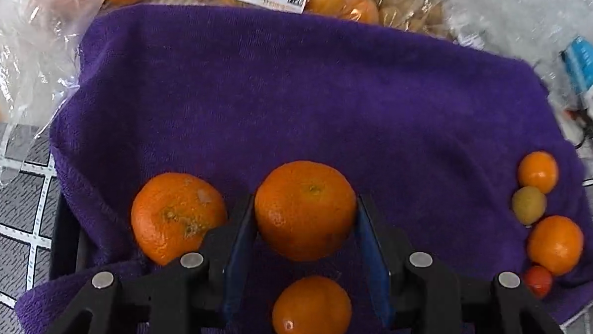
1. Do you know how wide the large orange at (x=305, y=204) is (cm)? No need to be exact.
4 centimeters
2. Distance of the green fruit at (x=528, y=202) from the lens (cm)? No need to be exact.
16 centimeters
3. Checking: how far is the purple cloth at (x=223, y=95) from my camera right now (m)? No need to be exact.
0.17 meters
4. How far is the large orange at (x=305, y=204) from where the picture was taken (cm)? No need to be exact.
10 centimeters
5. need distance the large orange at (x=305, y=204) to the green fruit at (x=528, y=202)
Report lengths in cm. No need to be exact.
16 centimeters
